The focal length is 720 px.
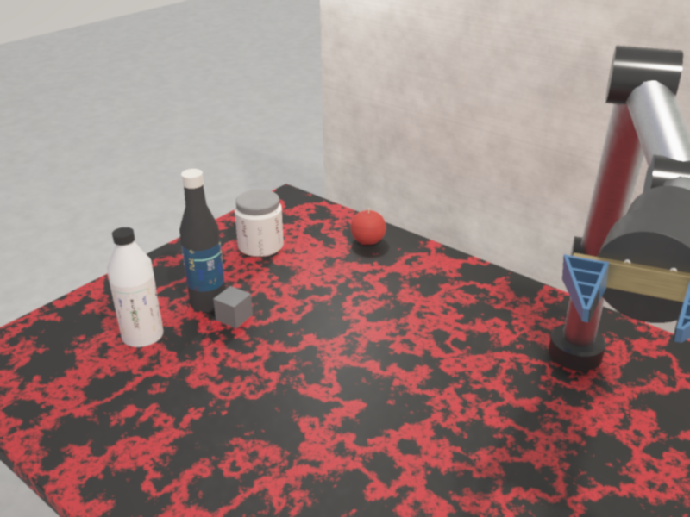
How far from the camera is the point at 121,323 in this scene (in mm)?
1072

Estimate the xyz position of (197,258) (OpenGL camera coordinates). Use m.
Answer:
(-0.226, 0.001, -1.105)

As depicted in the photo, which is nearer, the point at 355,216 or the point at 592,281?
the point at 592,281

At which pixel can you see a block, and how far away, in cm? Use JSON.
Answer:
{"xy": [233, 307], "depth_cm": 110.2}

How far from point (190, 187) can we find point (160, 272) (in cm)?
25.6

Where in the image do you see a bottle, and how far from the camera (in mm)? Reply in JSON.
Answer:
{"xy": [134, 290], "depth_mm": 1034}

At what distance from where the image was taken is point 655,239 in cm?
55.4

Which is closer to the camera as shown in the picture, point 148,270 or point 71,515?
point 71,515

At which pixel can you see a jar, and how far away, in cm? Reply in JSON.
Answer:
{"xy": [259, 222], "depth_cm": 125.5}

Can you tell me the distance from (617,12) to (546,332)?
49.8 centimetres

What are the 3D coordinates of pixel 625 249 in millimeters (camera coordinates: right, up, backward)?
(222, 7, -570)

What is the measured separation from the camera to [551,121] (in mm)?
1240

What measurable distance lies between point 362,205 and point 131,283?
70.6 centimetres

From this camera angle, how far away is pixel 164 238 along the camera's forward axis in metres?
2.865

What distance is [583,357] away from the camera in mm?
1017

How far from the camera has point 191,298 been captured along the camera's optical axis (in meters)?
1.156

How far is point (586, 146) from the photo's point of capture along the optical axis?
47.94 inches

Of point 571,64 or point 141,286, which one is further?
point 571,64

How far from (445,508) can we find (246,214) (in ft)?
2.058

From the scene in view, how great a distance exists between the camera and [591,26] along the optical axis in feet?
3.706
